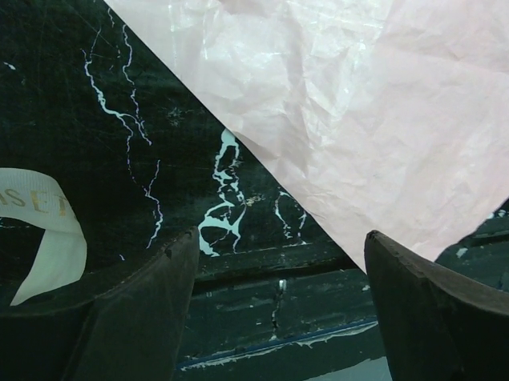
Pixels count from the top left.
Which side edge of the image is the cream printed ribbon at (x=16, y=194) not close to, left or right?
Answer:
Right.
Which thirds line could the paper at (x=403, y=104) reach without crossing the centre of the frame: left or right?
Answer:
Right.
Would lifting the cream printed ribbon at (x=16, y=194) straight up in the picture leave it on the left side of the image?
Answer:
Yes.
